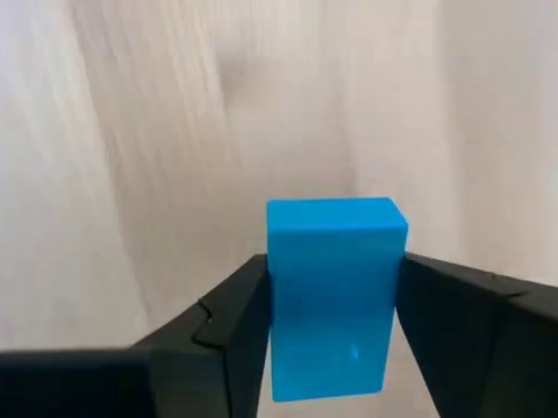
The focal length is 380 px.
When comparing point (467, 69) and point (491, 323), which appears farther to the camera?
point (467, 69)

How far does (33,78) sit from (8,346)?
0.100 m

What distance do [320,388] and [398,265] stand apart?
45 millimetres

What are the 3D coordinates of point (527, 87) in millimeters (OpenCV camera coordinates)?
(109, -53, 159)

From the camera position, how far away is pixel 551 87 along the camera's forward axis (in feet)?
0.525

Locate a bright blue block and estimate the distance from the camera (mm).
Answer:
[334,289], 97 mm

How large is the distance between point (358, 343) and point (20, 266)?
0.125 m

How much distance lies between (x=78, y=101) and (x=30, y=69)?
0.018m

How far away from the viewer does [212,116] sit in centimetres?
14.4

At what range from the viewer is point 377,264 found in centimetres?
9.5

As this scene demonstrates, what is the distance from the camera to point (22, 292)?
146 millimetres

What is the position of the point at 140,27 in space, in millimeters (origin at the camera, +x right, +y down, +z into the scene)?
(-49, -65, 136)

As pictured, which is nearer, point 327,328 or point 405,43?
point 327,328

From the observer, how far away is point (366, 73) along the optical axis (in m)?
0.149

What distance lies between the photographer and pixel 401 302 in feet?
0.312

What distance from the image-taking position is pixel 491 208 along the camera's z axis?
16.6cm

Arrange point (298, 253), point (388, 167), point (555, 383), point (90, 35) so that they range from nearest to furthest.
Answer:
point (555, 383) < point (298, 253) < point (90, 35) < point (388, 167)

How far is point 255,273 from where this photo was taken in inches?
3.56
